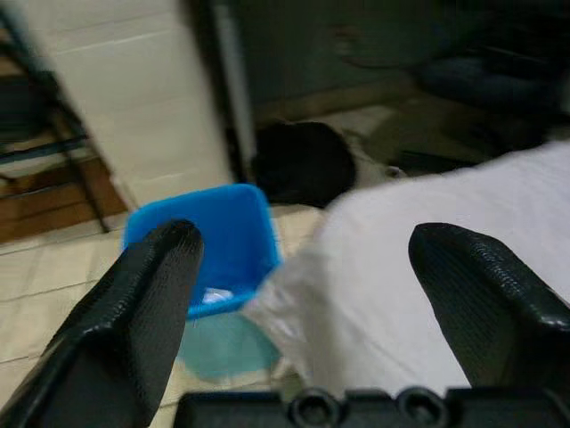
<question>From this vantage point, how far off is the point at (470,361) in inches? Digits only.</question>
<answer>3.0</answer>
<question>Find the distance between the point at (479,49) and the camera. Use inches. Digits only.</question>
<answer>32.5</answer>
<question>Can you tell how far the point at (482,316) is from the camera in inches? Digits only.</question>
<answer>2.8</answer>
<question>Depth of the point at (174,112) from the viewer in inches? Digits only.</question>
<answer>33.7</answer>
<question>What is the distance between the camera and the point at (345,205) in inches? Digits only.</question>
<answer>17.4</answer>
